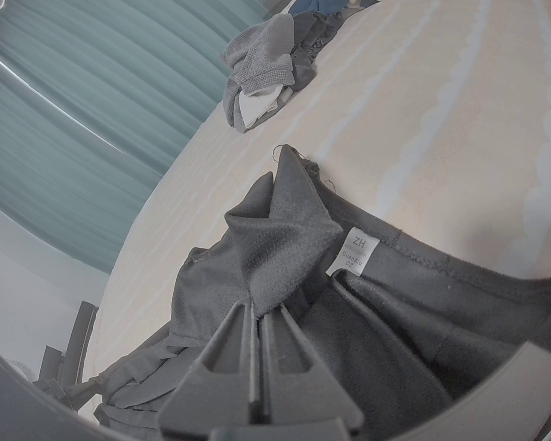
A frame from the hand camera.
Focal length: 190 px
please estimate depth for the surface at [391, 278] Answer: 8.5 centimetres
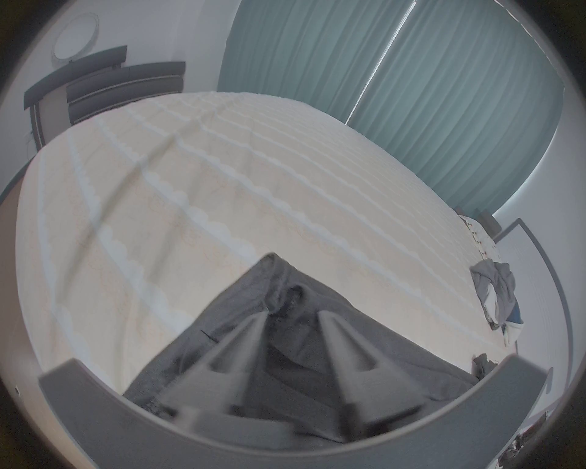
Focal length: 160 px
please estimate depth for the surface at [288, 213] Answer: 18.1 centimetres
